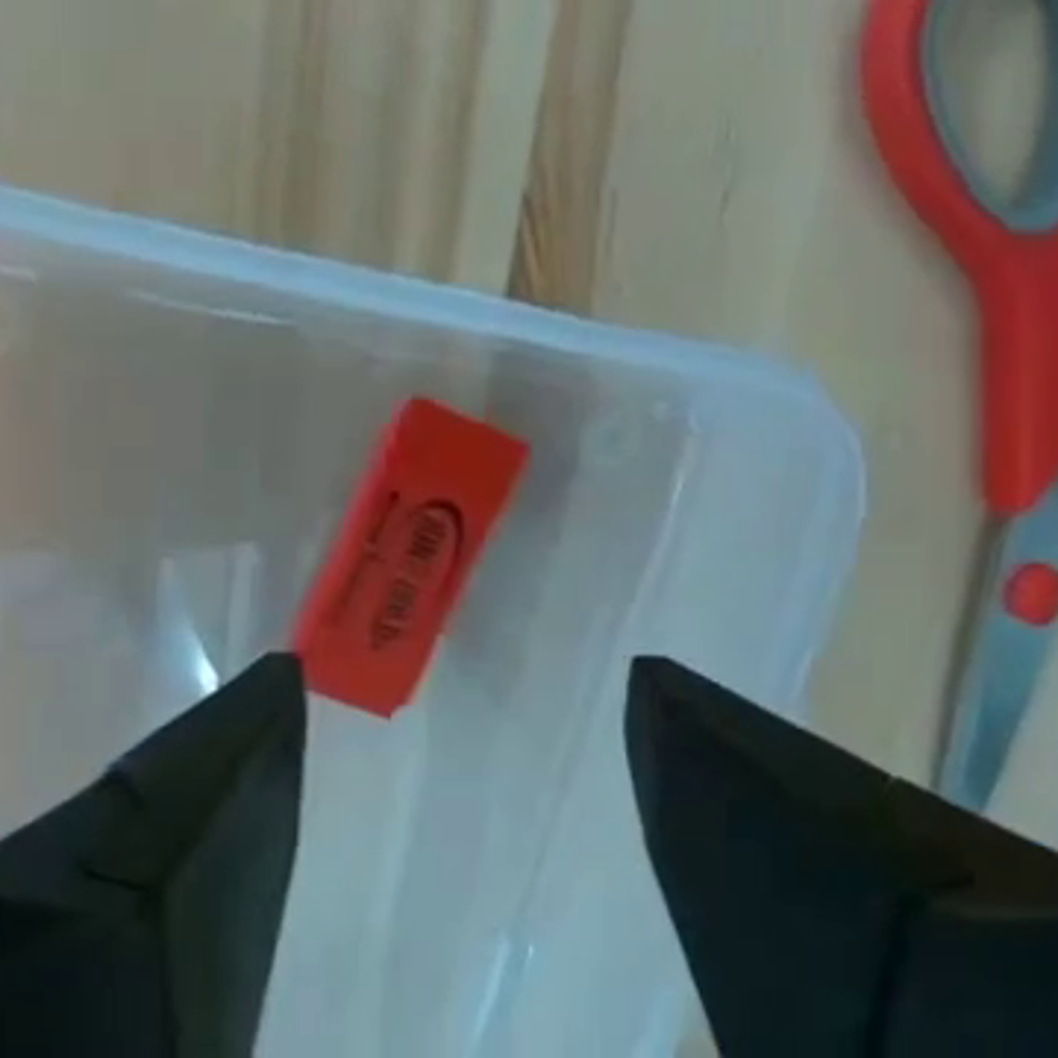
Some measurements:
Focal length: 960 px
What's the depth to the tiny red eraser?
0.145 m
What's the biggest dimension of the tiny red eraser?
0.049 m
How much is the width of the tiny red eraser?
0.020 m
